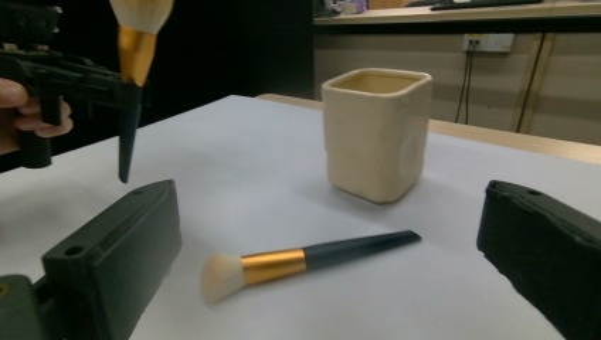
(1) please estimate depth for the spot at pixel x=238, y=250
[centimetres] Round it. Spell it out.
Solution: Twenty-six centimetres.
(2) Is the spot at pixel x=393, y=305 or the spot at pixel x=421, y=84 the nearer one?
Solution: The spot at pixel x=393, y=305.
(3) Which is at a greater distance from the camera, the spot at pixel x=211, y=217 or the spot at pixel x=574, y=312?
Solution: The spot at pixel x=211, y=217.
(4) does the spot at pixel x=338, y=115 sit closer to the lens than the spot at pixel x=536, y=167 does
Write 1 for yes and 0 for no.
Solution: 1
